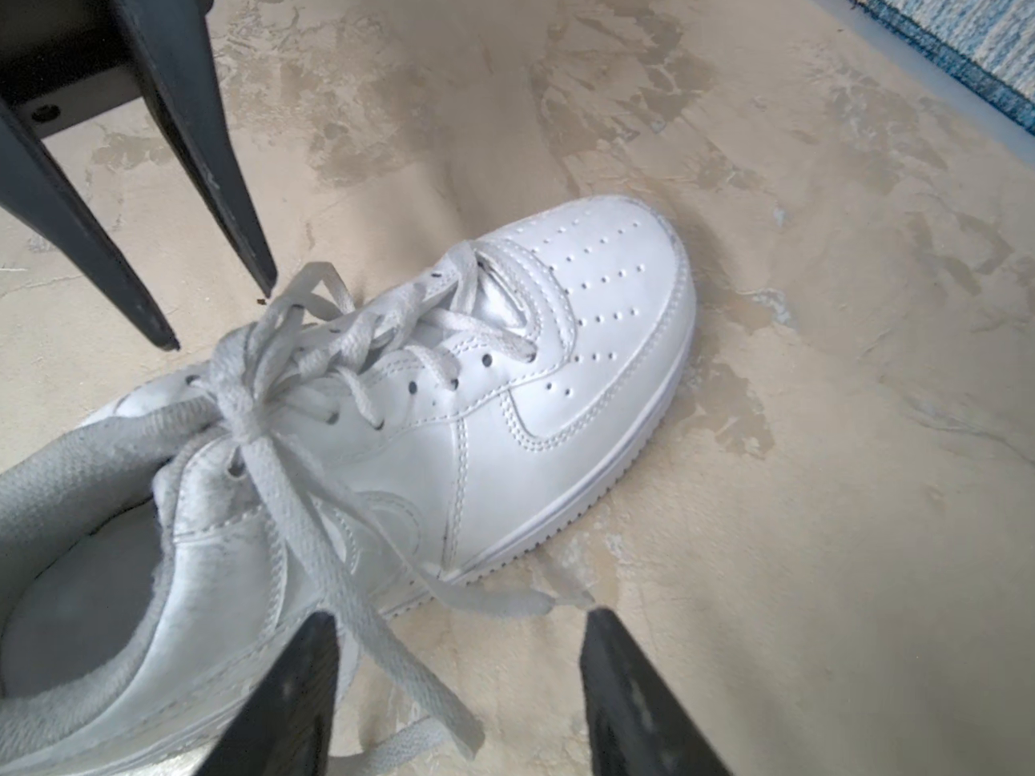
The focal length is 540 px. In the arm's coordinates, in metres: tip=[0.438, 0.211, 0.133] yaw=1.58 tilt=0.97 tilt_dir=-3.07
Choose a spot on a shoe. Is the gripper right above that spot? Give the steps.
Shoe: pixel (58, 632)
Spot straight below the gripper: (485, 653)
Gap right in the image ~ -0.133 m
Gap up in the image ~ 0.006 m
Image right, in the arm's axes = (cos(yaw), sin(yaw)) = (cos(1.58), sin(1.58)) = (-0.009, 1.000)
Image up, in the arm's axes = (-sin(yaw), cos(yaw)) = (-1.000, -0.009)
Move = gap right * image right + gap up * image up = -0.133 * (-0.009, 1.000) + 0.006 * (-1.000, -0.009) = (-0.005, -0.133) m
Goal = tip + move = (0.438, 0.211) + (-0.005, -0.133) = (0.433, 0.078) m
Length of the move = sqrt((-0.005)**2 + (-0.133)**2) = 0.133 m
Lined up (within 0.02 m)? 0.133 >= 0.02, so no
